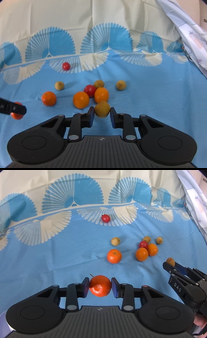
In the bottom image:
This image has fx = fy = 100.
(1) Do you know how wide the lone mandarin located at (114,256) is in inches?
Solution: 1.4
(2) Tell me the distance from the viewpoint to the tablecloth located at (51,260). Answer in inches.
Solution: 9.5
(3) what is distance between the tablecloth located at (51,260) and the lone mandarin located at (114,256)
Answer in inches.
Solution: 6.6
